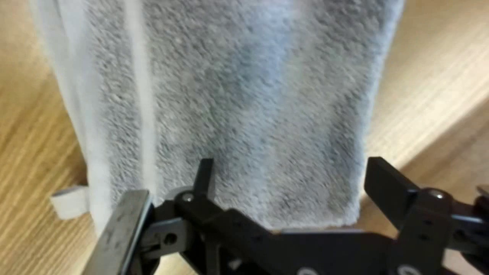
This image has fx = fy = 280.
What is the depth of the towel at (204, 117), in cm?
17.8
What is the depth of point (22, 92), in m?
0.168
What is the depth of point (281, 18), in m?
0.158
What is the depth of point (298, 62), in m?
0.168
